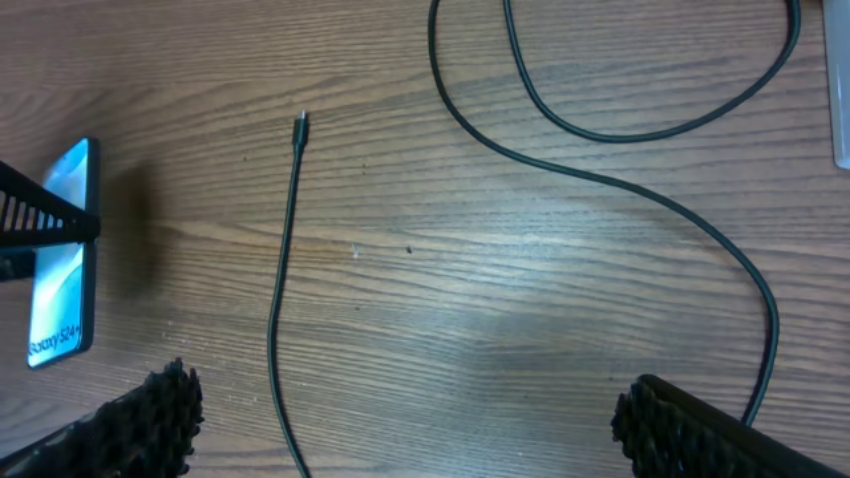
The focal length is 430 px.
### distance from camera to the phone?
0.288 m.

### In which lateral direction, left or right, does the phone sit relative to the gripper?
Left.

